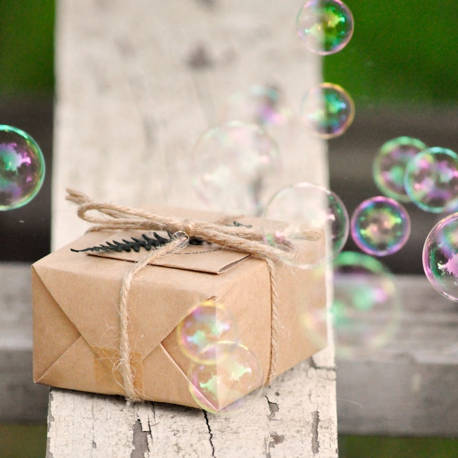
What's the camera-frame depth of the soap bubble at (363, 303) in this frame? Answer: Its depth is about 67.5 cm.
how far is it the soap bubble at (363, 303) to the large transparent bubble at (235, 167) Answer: It comes to 15.3 cm.
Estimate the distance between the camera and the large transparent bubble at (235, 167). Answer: 77.8 cm.
